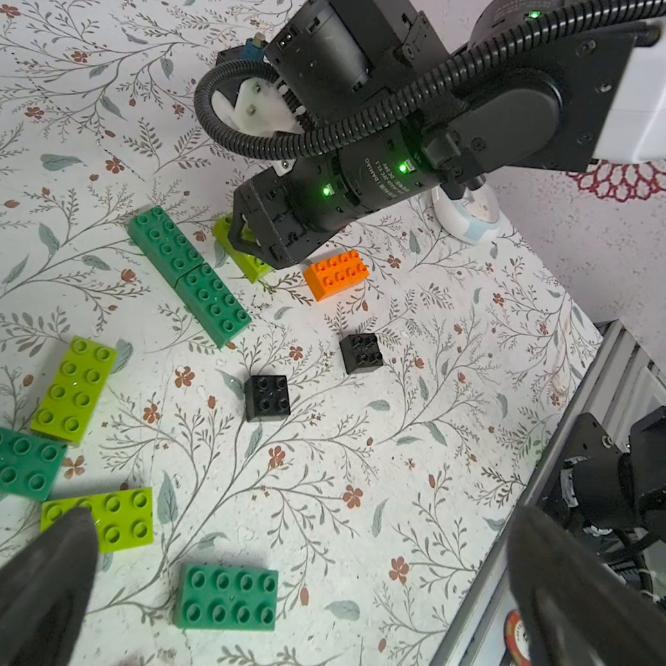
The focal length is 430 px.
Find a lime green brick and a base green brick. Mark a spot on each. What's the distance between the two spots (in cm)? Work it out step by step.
Lime green brick: pixel (62, 420), depth ≈ 28.6 cm
Base green brick: pixel (229, 596), depth ≈ 28.3 cm
Gap in the image plane ≈ 15.5 cm
Depth gap = 28.6 - 28.3 = 0.3 cm
Total distance = sqrt(gap in the image plane^2 + depth gap^2) = sqrt(15.5^2 + 0.3^2) = 15.5 cm
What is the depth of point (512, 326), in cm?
56.3
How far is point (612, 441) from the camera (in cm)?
53.1
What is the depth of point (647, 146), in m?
0.203
